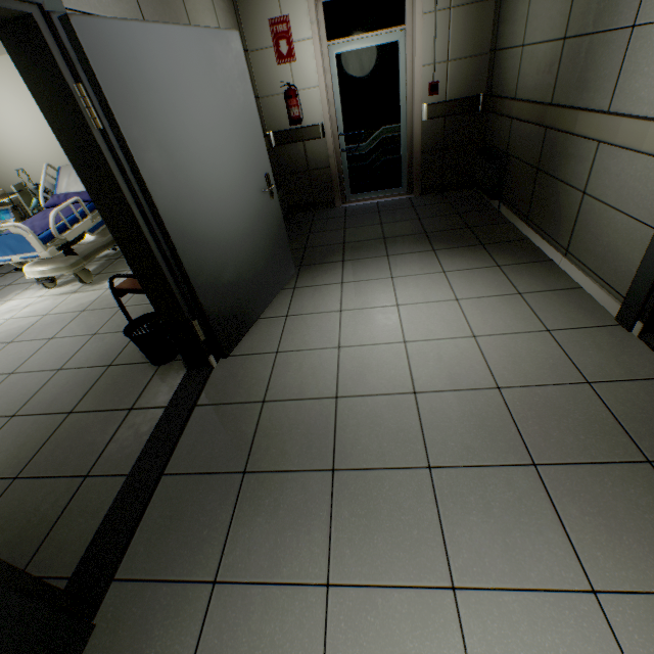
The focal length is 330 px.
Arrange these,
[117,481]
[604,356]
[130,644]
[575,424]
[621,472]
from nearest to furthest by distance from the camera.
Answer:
[130,644] → [621,472] → [575,424] → [117,481] → [604,356]

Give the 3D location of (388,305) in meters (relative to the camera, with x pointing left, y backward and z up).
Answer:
(-0.55, -2.89, 0.19)

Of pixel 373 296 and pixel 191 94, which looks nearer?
pixel 191 94

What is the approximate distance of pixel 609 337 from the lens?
2186mm

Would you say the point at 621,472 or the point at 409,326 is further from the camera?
the point at 409,326

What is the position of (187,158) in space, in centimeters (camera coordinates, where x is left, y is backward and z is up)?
(89, -208, 107)

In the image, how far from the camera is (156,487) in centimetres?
183

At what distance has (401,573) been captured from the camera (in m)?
1.35

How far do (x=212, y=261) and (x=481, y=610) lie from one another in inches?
93.4

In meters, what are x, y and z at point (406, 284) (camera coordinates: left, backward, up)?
(-0.75, -3.12, 0.40)

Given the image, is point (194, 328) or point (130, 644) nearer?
point (130, 644)

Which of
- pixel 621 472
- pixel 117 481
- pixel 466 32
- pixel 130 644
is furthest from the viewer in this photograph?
pixel 466 32

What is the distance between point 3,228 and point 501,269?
6.74m

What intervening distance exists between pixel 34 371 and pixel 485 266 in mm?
4288

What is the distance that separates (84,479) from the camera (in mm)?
1951

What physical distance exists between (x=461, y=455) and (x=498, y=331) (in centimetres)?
109

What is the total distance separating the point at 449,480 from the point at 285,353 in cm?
146

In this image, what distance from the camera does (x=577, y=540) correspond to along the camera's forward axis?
1.34 meters

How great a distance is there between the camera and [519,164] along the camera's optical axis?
356cm

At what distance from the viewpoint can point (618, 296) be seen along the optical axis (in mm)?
2303

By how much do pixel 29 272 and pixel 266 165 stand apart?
11.5ft

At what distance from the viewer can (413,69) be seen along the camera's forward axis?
4270mm

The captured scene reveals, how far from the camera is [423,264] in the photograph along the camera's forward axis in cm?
338
